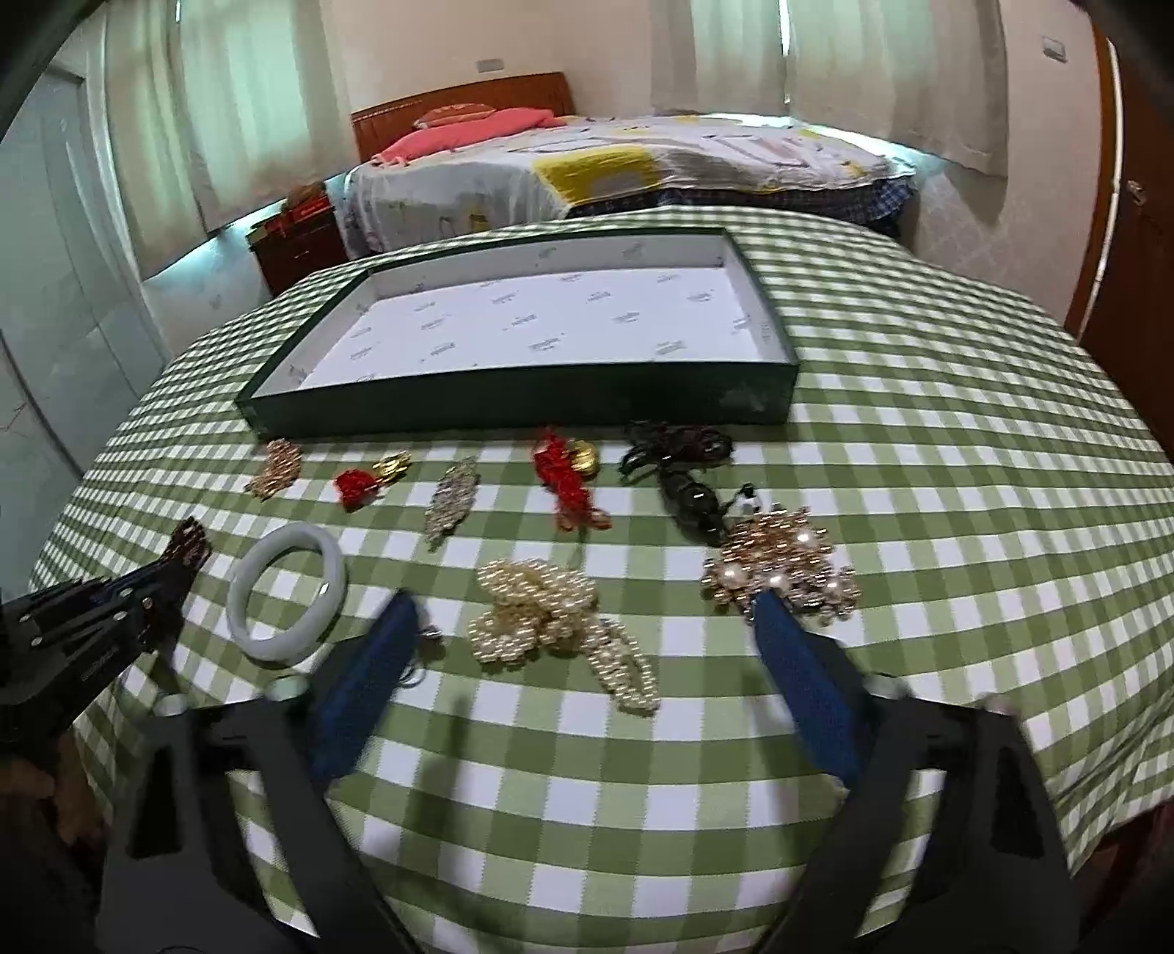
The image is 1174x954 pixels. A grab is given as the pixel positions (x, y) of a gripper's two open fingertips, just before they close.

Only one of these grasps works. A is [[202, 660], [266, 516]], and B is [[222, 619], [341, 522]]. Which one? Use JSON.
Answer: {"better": "B", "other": "slips"}

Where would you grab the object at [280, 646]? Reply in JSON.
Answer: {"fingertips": [[231, 666], [342, 522]]}

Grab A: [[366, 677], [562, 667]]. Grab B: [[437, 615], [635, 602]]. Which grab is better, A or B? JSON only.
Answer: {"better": "B", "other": "slips"}

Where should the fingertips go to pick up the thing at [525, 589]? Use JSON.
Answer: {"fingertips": [[522, 550], [547, 682]]}

